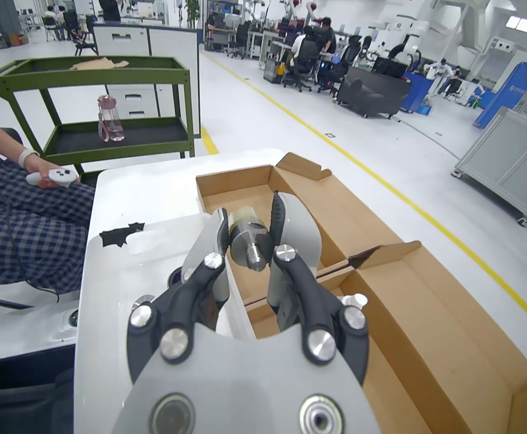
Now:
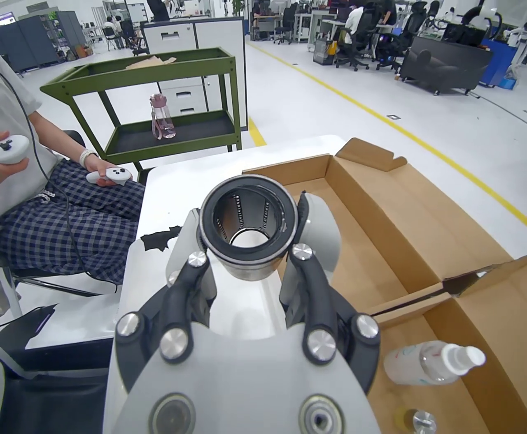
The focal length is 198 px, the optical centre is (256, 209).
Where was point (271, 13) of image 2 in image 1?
[225, 27]
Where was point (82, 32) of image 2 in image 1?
[19, 18]
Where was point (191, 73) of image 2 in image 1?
[144, 80]
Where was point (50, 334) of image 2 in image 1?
out of view
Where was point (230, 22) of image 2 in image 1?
[185, 33]
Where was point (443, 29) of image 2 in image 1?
[373, 61]
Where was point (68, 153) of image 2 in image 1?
[6, 152]
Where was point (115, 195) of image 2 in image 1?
[58, 197]
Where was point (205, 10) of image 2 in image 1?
[158, 13]
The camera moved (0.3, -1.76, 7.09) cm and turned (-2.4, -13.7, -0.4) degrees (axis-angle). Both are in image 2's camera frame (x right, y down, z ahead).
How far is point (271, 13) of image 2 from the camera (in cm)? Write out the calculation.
Match in image 1: (225, 27)
Lens distortion: too large to triangulate
Depth ≈ 495.9 cm
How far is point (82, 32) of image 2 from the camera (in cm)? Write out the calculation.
Match in image 1: (19, 18)
Lens distortion: too large to triangulate
Depth ≈ 431.4 cm
